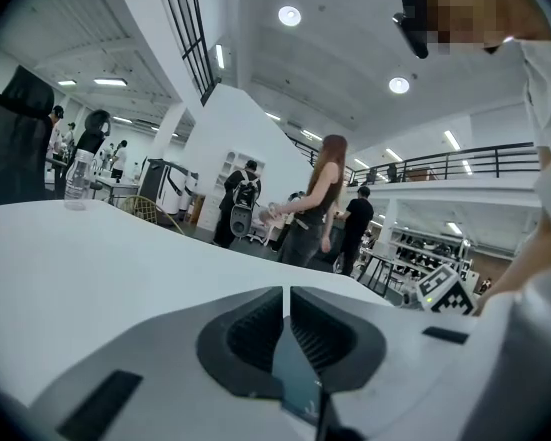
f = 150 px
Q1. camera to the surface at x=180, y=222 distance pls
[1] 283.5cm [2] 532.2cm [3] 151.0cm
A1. [1]

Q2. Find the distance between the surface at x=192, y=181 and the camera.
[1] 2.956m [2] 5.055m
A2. [1]

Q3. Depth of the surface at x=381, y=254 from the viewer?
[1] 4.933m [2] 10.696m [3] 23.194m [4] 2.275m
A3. [4]

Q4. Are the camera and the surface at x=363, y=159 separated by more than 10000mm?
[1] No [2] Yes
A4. [1]

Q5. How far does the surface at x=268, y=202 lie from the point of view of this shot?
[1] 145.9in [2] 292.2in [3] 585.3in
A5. [1]

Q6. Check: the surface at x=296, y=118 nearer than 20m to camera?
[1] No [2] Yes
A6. [2]

